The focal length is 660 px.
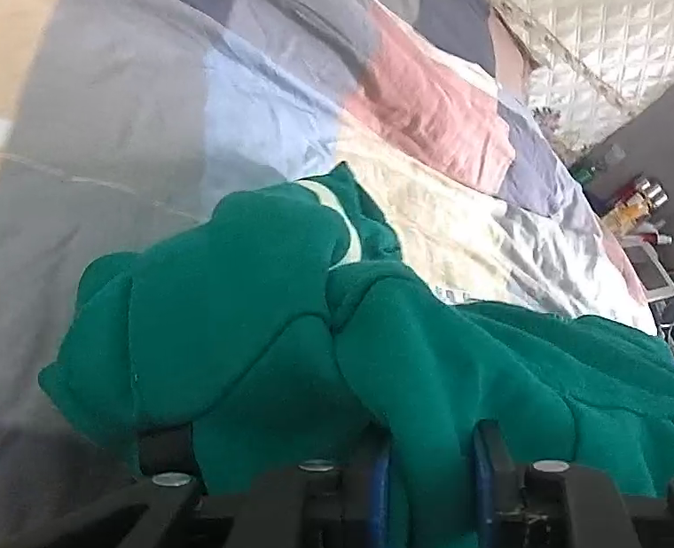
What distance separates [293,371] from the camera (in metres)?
0.149

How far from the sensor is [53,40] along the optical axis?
19.52 inches

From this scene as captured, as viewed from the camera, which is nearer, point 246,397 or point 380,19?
point 246,397

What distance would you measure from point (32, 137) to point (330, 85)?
0.338 metres

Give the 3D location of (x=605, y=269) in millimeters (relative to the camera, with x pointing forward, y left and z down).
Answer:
(982, -414, -8)

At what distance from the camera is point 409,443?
0.135 meters

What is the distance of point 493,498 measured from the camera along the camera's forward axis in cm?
10.7

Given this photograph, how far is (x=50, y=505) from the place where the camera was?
320mm

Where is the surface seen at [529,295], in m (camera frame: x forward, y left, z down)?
(0.806, -0.236, 0.027)

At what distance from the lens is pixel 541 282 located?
82.6 centimetres

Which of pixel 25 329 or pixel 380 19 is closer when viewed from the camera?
pixel 25 329

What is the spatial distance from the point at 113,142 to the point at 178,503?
1.486 ft

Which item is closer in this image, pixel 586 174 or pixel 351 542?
pixel 351 542

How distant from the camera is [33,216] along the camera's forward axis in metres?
0.414

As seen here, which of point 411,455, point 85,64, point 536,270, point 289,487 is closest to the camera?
point 289,487

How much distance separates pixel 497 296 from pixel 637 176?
0.839 m

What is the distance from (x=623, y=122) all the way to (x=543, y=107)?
205 mm

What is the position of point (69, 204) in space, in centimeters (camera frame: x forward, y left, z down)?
(43.8, 18.7, -4.8)

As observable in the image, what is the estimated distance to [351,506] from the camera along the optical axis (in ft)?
0.335

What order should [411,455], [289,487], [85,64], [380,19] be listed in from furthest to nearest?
[380,19] → [85,64] → [411,455] → [289,487]

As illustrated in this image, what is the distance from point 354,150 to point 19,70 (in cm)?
36.9

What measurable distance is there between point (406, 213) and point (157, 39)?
12.90 inches

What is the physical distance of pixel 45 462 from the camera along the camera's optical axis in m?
0.333
